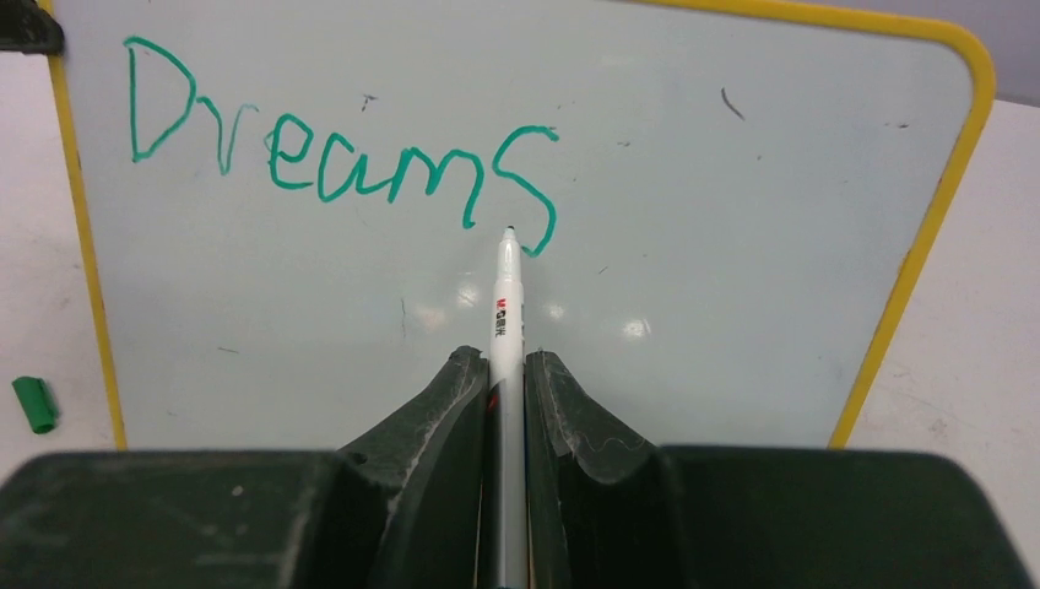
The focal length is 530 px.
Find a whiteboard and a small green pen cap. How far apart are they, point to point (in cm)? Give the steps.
Whiteboard: at (709, 152), depth ≈ 19.0 cm
Small green pen cap: at (31, 389), depth ≈ 33.2 cm
Gap in the image plane ≈ 39.2 cm
Depth gap = 33.2 - 19.0 = 14.2 cm
Distance = √(gap in the image plane² + depth gap²) = √(39.2² + 14.2²) = 41.7 cm
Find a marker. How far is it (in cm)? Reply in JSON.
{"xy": [503, 542], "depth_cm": 10.4}
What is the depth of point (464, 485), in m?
0.080
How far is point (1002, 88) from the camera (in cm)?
57.5
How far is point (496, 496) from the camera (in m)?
0.112
